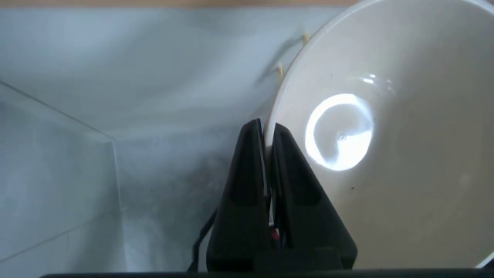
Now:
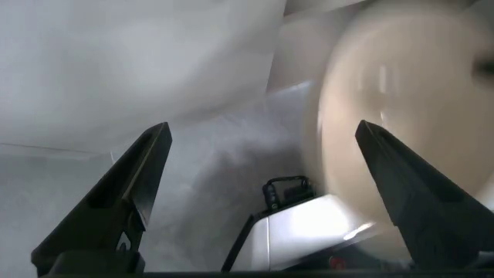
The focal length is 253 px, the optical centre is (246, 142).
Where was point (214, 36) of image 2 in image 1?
[244, 95]
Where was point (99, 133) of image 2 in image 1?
[131, 127]
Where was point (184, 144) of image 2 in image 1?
[174, 143]
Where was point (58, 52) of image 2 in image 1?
[172, 92]
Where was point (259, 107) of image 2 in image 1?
[236, 126]
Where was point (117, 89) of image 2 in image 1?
[176, 108]
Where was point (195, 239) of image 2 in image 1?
[170, 219]
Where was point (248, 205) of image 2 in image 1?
[216, 198]
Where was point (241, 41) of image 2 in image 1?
[255, 97]
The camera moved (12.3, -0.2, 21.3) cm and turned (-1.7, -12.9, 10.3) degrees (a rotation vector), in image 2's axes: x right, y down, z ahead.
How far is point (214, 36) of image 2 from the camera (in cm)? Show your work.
Match in image 1: (244, 95)
Lens distortion: small
With the camera's turn undone = (244, 95) rotated by (1.7, 12.9, -10.3) degrees = (292, 82)
Shift in x = 292 - 214 = 78 px
Pixels from centre = 292 - 246 = 46 px
Depth = (focal length · move right - pixels from centre · move ahead) / shift = (253 · 12.3 - 46 · 21.3) / 78 = (3111.9 - 979.8) / 78 = 2132.1 / 78 = 27.3 cm
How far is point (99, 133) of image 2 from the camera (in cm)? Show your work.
Match in image 1: (131, 127)
Lens distortion: small
With the camera's turn undone = (131, 127) rotated by (1.7, 12.9, -10.3) degrees = (193, 135)
Shift in x = 193 - 99 = 94 px
Pixels from centre = 193 - 246 = -53 px
Depth = (focal length · move right - pixels from centre · move ahead) / shift = (253 · 12.3 - (-53) · 21.3) / 94 = (3111.9 - (-1128.9)) / 94 = 4240.8 / 94 = 45.1 cm
